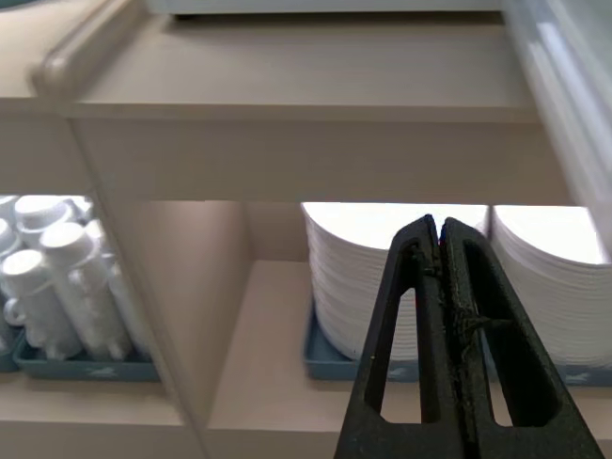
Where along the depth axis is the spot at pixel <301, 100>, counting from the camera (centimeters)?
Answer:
roughly 50.9 centimeters
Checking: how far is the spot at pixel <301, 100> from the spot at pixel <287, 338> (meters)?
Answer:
roughly 0.539 meters
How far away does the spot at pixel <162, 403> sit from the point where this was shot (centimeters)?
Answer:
roughly 90.3 centimeters
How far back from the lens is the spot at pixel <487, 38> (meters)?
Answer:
roughly 0.575 meters
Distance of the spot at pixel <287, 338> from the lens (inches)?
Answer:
roughly 38.2 inches
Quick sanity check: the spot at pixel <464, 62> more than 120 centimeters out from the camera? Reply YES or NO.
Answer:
NO
